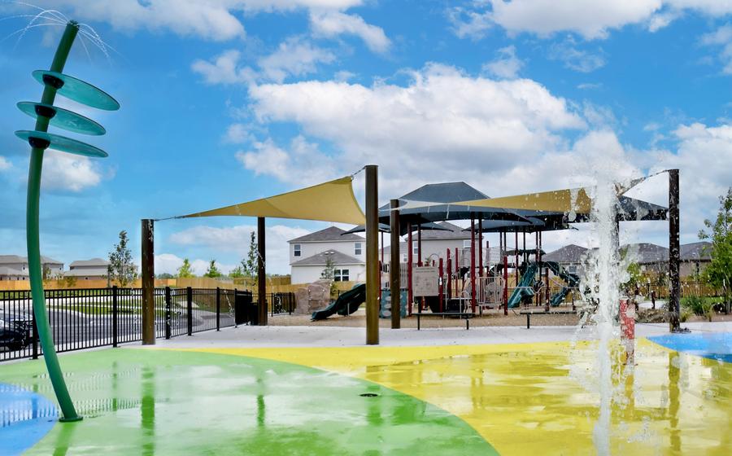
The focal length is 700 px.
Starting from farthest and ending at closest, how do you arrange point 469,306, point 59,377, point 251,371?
point 469,306 > point 251,371 > point 59,377

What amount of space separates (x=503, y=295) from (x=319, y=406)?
56.8 feet

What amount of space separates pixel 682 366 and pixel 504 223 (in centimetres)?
1716

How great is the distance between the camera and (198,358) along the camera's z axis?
11672mm

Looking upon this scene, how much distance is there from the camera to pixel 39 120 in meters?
6.61

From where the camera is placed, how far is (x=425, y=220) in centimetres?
2322

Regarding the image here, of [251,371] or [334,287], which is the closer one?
[251,371]

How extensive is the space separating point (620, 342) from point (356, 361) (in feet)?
16.8

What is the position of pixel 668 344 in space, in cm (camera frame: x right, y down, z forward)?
(562, 216, 1300)

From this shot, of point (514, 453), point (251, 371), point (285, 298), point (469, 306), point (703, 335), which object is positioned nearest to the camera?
point (514, 453)

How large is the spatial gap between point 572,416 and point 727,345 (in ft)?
26.2

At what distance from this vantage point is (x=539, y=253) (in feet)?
86.9

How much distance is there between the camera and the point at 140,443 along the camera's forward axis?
229 inches

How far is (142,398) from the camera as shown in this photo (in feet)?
26.1

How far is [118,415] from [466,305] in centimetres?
1388

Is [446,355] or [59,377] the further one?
[446,355]

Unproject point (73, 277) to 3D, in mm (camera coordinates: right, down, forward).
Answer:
(-24924, 4194, 59531)

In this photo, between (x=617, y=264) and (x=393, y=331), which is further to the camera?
(x=617, y=264)

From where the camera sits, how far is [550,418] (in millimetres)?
6504

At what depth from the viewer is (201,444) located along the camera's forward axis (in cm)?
572

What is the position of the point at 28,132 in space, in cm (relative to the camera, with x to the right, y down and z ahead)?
(-309, -88, 640)

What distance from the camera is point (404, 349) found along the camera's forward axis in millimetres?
12383

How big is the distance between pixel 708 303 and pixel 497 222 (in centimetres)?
842
